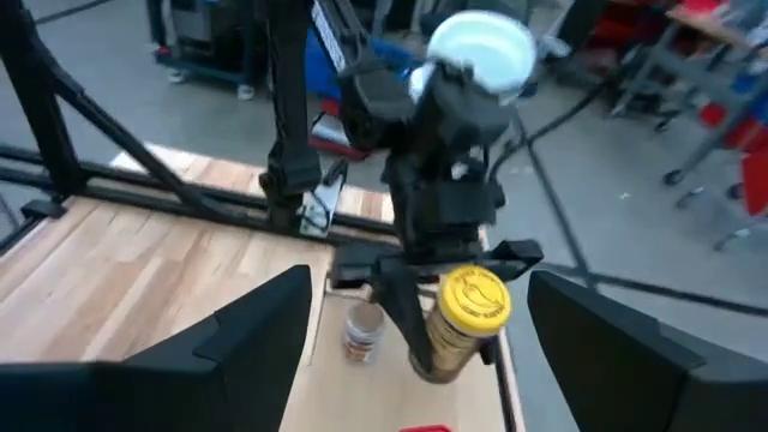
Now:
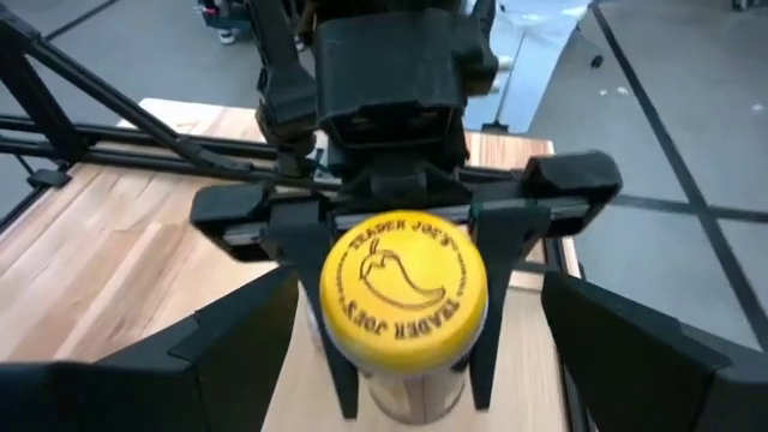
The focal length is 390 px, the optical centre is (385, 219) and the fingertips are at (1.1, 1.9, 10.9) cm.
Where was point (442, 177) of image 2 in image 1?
[465, 247]
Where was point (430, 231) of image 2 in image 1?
[485, 276]
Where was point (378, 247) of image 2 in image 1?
[468, 282]
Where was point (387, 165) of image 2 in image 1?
[446, 242]
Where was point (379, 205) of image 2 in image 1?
[429, 260]
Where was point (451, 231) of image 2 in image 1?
[493, 276]
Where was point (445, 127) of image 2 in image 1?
[473, 225]
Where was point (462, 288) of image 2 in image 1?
[504, 300]
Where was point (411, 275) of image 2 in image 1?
[484, 294]
